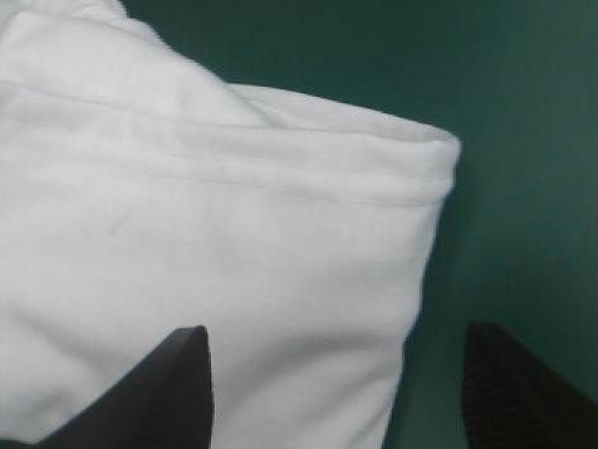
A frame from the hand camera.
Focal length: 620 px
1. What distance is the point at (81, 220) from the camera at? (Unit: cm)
About 21.7 cm
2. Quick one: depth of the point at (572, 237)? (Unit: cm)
About 21.6 cm
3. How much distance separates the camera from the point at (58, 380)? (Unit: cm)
About 21.6 cm
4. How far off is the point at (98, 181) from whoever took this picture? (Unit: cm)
About 21.9 cm
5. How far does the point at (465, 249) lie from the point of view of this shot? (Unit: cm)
About 22.9 cm
